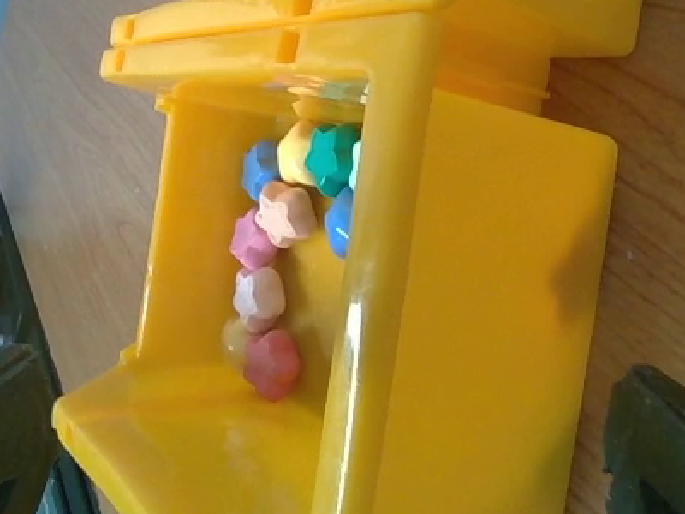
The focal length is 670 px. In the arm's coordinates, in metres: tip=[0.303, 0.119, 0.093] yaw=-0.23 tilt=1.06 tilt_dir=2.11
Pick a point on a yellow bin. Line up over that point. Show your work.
Yellow bin: pixel (418, 449)
Where the gripper would land: (333, 395)
Error right in the image ≈ -0.012 m, ignoring height (the point only appears right of the landing spot because of the viewpoint)
Error up in the image ≈ -0.012 m
Image right, in the arm's axes = (cos(yaw), sin(yaw)) = (cos(-0.23), sin(-0.23)) = (0.974, -0.228)
Image up, in the arm's axes = (-sin(yaw), cos(yaw)) = (0.228, 0.974)
Move = error right * image right + error up * image up = -0.012 * (0.974, -0.228) + (-0.012) * (0.228, 0.974) = (-0.014, -0.009) m
Target = tip + move = (0.303, 0.119) + (-0.014, -0.009) = (0.289, 0.110) m
Length of the move = sqrt((-0.014)^2 + (-0.009)^2) = 0.017 m
Lined up before moving (within 0.02 m)? 0.017 < 0.02, so yes
